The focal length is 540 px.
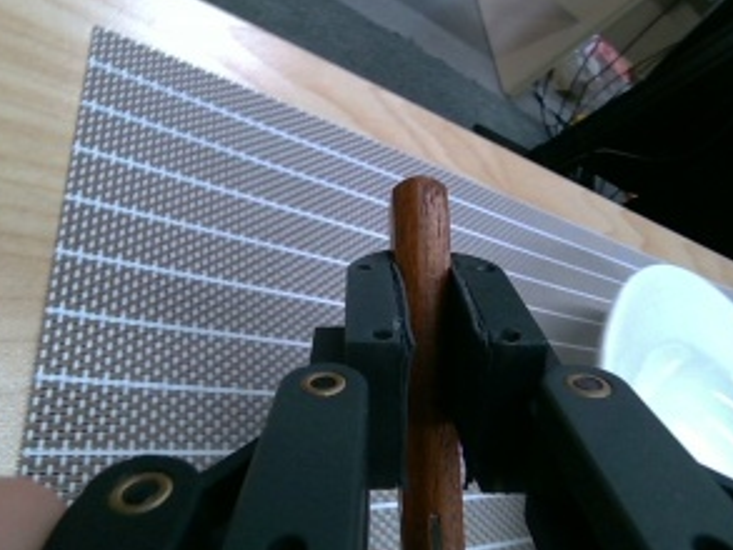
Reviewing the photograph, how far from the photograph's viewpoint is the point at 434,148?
21.0 cm

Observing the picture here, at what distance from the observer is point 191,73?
0.150 metres

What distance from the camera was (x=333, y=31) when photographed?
136.3 centimetres

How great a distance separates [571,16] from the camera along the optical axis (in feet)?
5.469

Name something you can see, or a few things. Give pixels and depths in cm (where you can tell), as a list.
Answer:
- knife [419, 346]
- plate [706, 383]: 23.0 cm
- mat [193, 281]: 12.5 cm

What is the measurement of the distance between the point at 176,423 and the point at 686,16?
196.8cm

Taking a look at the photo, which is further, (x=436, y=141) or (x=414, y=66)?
(x=414, y=66)

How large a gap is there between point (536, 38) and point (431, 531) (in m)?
1.965

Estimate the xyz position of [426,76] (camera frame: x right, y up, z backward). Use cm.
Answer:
(17.4, 57.5, -156.0)

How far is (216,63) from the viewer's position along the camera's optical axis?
158 mm

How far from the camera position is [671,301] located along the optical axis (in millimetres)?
209

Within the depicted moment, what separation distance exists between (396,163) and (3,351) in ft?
0.432

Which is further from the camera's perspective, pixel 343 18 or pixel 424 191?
pixel 343 18

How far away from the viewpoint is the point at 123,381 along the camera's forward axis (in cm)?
10.7

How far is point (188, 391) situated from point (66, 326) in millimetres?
27

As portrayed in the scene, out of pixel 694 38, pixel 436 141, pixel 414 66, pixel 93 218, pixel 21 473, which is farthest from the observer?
pixel 414 66

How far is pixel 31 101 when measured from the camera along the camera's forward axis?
119mm

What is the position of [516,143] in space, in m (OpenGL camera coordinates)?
(0.473, 0.414, -1.699)
